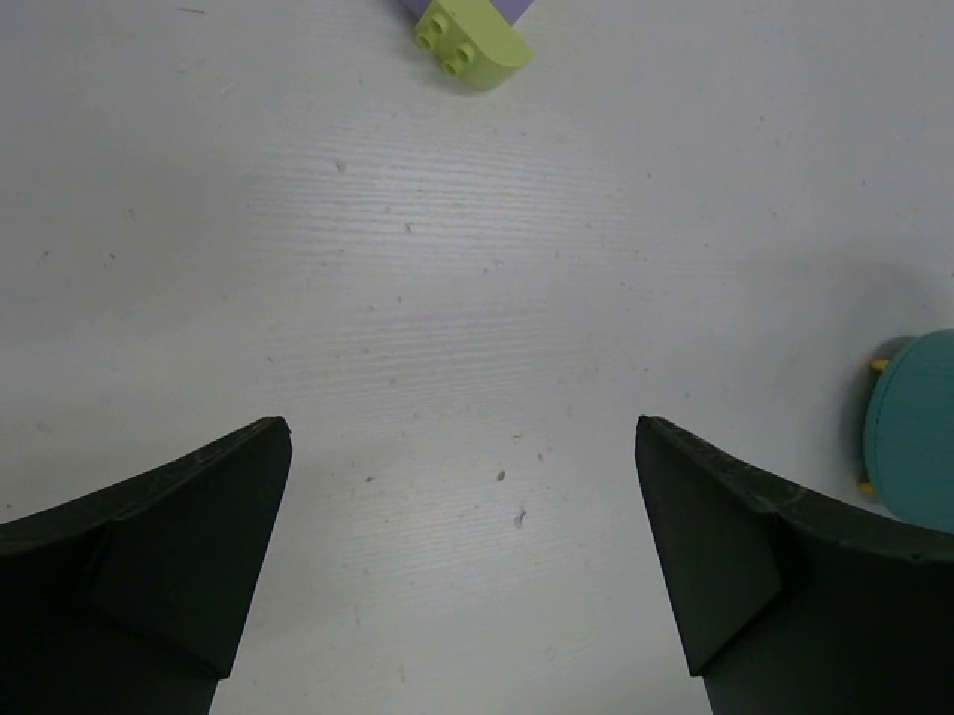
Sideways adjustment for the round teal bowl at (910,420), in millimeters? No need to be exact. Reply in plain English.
Measured sideways from the fingers, the position of the round teal bowl is 277 mm right.
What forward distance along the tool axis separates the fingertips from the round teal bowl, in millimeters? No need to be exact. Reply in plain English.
The axial distance from the jaws to the round teal bowl is 120 mm.
